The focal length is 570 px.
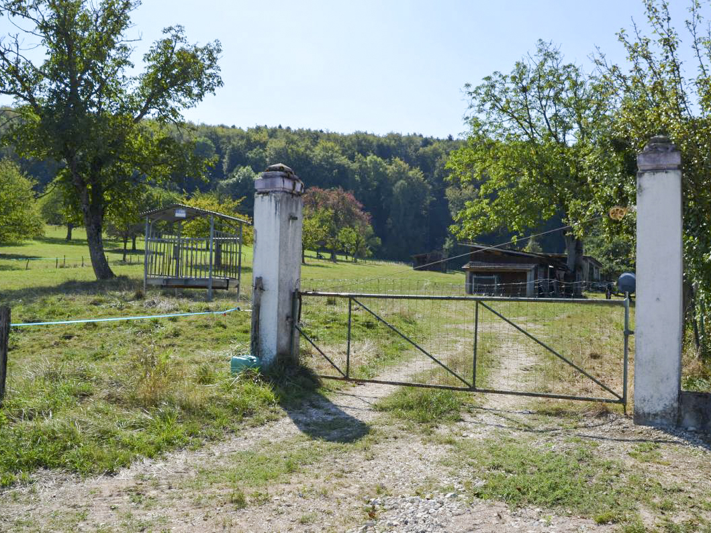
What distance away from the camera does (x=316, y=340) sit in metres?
11.6

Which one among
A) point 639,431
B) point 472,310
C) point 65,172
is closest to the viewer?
point 639,431

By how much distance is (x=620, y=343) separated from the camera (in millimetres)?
13419

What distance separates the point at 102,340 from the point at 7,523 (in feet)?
23.3

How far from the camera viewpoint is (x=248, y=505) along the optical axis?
459 centimetres

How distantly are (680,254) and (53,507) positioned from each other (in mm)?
6830

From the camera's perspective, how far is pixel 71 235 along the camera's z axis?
210 feet

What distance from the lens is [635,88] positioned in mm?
10496

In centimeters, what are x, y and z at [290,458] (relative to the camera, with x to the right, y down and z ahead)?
(-65, 192, 566)

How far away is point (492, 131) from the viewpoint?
112 ft

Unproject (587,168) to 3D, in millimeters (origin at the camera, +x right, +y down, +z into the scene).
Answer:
(7174, -3014, 17258)

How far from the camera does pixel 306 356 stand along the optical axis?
32.7 feet

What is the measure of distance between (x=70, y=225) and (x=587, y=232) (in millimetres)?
55641

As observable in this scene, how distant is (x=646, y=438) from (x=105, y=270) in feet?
75.5

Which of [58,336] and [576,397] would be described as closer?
[576,397]

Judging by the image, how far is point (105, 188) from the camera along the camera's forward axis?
2494 cm

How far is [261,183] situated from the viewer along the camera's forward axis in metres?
8.81

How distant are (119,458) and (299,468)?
172 centimetres

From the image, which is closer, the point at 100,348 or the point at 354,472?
the point at 354,472

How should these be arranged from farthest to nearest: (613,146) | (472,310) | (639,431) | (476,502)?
(472,310), (613,146), (639,431), (476,502)

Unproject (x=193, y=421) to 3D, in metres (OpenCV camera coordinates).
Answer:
(-1.89, 1.80, 6.63)

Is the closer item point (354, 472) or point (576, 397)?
point (354, 472)

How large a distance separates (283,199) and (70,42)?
64.5ft
